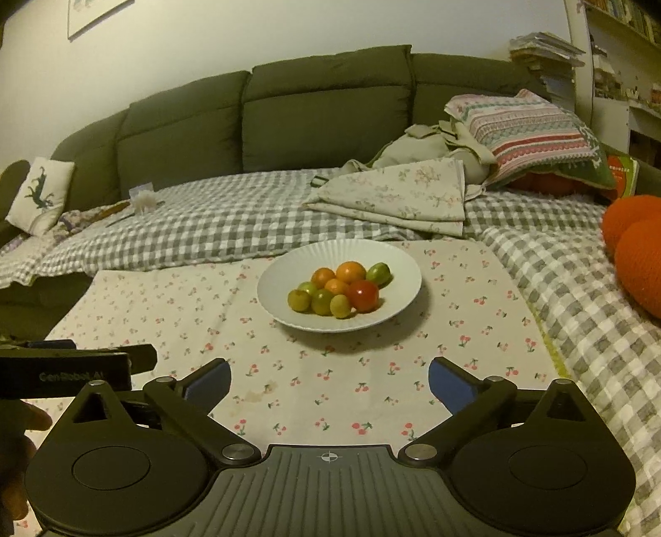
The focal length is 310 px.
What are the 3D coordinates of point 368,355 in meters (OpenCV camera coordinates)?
(0.041, 0.093, 0.325)

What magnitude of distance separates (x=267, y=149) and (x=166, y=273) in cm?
60.6

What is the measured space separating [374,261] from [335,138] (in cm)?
62.4

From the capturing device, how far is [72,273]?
1.951 ft

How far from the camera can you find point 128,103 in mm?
1123

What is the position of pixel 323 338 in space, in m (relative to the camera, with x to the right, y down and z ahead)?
(-0.008, 0.081, 0.357)

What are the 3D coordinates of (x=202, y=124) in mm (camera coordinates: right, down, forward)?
(-464, -532, 987)

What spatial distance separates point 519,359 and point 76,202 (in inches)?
62.34

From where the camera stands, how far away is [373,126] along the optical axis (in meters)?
0.90

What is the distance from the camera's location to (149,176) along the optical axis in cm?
103.4

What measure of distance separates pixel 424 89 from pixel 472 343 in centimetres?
90.5

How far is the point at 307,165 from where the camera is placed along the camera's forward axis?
3.172 ft

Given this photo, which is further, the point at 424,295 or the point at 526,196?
the point at 526,196

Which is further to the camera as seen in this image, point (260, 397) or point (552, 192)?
point (552, 192)

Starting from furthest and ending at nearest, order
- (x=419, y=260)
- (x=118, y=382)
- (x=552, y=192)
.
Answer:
(x=552, y=192), (x=419, y=260), (x=118, y=382)

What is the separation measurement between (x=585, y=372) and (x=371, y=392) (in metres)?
0.22

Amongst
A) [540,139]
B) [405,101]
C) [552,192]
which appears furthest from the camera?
[405,101]

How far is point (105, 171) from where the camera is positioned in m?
1.04

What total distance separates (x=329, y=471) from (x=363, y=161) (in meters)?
0.96

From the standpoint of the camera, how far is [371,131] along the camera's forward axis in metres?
0.91

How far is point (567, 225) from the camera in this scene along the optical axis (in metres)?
0.49

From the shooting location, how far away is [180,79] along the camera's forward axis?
108.7 centimetres
